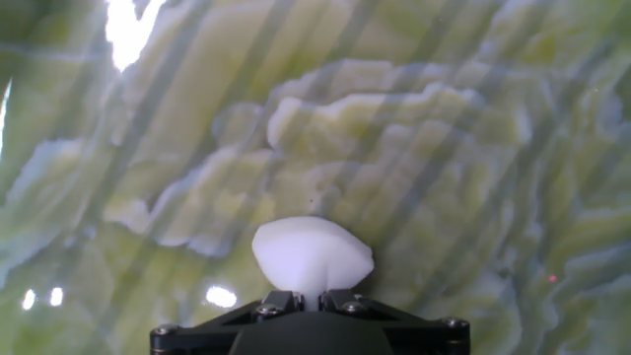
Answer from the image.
Q1. How far does the camera sit from the surface at (x=561, y=335)? Tell me briefly.
A1. Around 269 millimeters.

Q2. Along the viewing direction, how far away is the surface at (x=556, y=97)? Tell me briefly.
A2. It's about 245 millimeters away.

Q3. Is the surface at (x=186, y=312) more distant from the camera than 420 millimeters?
A3. no

Q4. If I'm looking through this camera, how far away is the surface at (x=595, y=266)? Tell me briefly.
A4. About 260 millimeters from the camera.

Q5. From the camera, how far is the surface at (x=553, y=240)? Tell me briefly.
A5. Looks like 259 millimeters.

Q6. How far apart, point to point, are the surface at (x=561, y=335) and the surface at (x=556, y=97)? Tell me briefly.
A6. Roughly 142 millimeters.

Q7. depth from camera for the surface at (x=468, y=38)
Tell me briefly.
A7. Maybe 243 millimeters.

